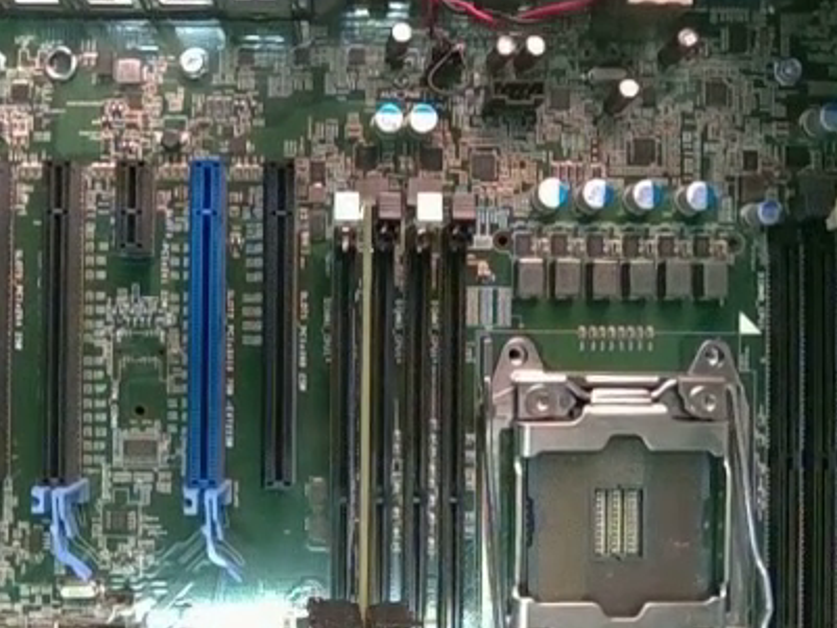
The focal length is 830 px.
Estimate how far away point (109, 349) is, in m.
0.234
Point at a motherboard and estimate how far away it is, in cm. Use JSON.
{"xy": [466, 328], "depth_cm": 23.4}
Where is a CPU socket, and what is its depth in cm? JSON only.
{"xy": [625, 568], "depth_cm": 23.1}
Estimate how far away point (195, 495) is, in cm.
22.1
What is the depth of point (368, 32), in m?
0.236
